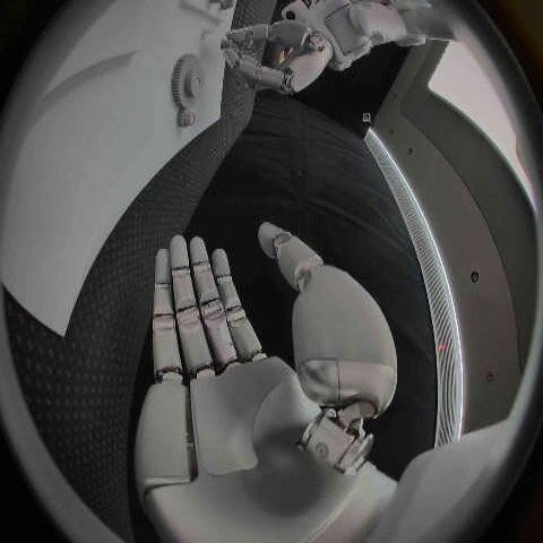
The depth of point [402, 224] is 125.0 cm.
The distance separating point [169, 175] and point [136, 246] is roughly 9.6 cm.
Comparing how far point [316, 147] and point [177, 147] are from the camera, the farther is point [316, 147].
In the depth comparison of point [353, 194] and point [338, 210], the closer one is point [338, 210].
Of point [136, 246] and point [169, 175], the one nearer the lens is point [136, 246].
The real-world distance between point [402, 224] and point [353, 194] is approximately 73.6 cm.
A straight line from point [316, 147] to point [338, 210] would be 78.2 cm long.
